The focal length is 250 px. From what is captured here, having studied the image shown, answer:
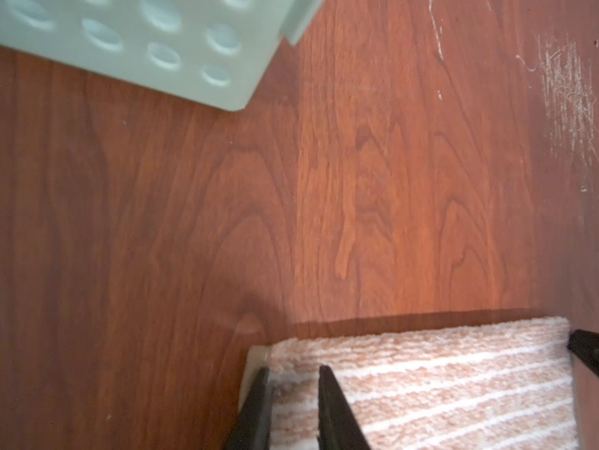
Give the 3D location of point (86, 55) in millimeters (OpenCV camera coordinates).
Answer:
(-61, -46, 73)

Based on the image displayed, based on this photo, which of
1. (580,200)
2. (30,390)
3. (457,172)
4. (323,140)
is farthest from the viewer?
(580,200)

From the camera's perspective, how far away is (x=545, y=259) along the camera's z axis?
200 mm

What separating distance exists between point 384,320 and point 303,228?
6.2 centimetres

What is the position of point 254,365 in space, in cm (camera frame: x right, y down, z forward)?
(-1.7, 5.1, 9.7)

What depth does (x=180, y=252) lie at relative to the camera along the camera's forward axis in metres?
0.092

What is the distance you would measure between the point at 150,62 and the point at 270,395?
0.363 ft

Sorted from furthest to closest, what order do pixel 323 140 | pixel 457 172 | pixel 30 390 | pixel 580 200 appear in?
pixel 580 200 → pixel 457 172 → pixel 323 140 → pixel 30 390

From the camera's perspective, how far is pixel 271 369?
9.7cm

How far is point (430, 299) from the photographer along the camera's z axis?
142mm

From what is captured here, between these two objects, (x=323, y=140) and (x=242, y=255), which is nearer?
(x=242, y=255)

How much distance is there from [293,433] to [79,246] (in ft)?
0.323

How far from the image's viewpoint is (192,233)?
94 millimetres

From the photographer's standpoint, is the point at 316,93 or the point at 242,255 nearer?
the point at 242,255

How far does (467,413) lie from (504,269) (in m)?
0.092

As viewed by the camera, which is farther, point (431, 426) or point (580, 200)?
point (580, 200)

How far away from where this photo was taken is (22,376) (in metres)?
0.071

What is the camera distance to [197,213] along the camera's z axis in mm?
96

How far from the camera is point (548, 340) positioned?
18.1cm

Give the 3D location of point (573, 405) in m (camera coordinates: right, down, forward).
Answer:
(0.203, 0.125, 0.186)

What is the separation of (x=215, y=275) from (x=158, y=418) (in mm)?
47

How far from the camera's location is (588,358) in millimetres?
184

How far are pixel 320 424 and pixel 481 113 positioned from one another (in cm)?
20.8
